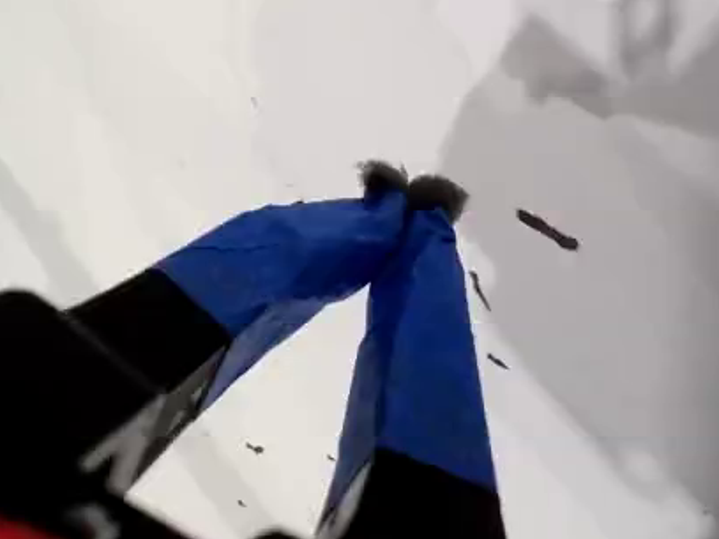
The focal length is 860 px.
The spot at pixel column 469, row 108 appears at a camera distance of 181 millimeters.
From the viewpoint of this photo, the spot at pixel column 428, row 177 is 192 millimeters away.
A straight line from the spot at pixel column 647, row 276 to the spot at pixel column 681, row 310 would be 9 millimeters long.
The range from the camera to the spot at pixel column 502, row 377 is 193 millimeters.
